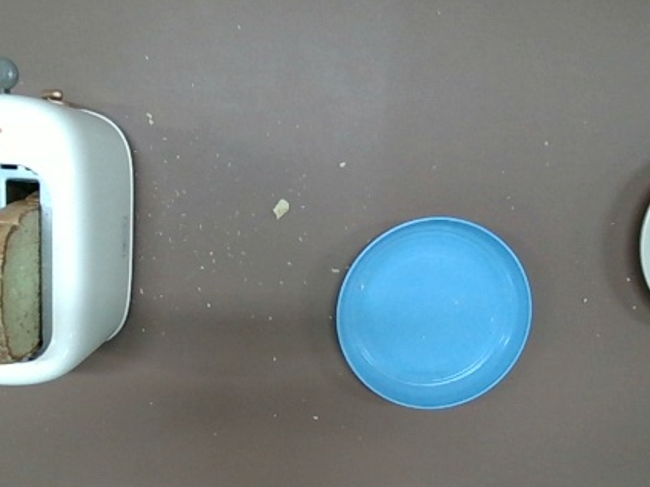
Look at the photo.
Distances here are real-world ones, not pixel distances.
Kindly provide the distance between point [94, 140] and point [644, 254]. Roughly is fine. -> about 537 millimeters
camera to point [165, 119] distance pls
Roughly is fine. -> about 582 millimeters
Find the depth of point [74, 455]. Roughly is fine. -> about 612 millimeters
Point [644, 254] closer than point [76, 271]? -> no
Let me check the distance from point [165, 119] to point [74, 455]. Roughly is fine. -> about 370 millimeters
Estimate depth: point [314, 446]. Roughly is fine. -> about 634 millimeters
I'd like to know the distance between point [314, 446] and point [76, 271]. Roughly is fine. -> about 331 millimeters
Need depth of point [197, 3] from the camera. Roughly is fine. -> about 574 millimeters
